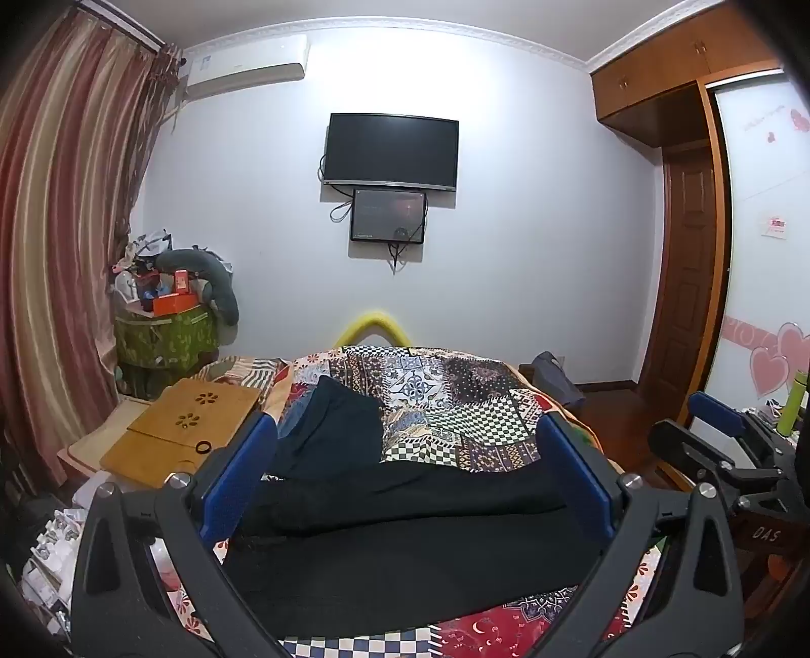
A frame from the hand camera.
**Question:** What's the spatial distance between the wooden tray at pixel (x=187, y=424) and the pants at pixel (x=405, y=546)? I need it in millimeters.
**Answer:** Roughly 688 millimeters in a straight line.

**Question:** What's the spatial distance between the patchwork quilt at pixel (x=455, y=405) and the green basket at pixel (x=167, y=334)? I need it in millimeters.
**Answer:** Roughly 1417 millimeters in a straight line.

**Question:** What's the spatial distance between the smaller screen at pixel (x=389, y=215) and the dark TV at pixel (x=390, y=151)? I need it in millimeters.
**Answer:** Roughly 362 millimeters in a straight line.

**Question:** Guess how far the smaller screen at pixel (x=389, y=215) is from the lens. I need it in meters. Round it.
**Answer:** Roughly 1.58 meters from the viewpoint.

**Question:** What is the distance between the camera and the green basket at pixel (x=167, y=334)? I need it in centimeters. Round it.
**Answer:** It's about 124 centimeters away.

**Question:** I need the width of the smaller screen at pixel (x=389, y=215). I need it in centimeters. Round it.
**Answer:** It measures about 40 centimeters.

